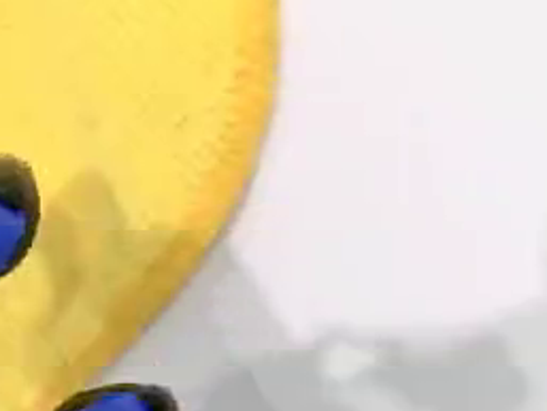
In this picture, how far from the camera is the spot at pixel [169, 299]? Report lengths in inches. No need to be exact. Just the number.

7

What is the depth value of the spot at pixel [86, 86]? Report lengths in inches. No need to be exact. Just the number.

7

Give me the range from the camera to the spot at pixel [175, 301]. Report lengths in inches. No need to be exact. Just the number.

7

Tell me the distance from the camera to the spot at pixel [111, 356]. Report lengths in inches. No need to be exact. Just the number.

7

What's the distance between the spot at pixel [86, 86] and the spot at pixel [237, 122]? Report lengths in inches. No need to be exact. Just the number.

1

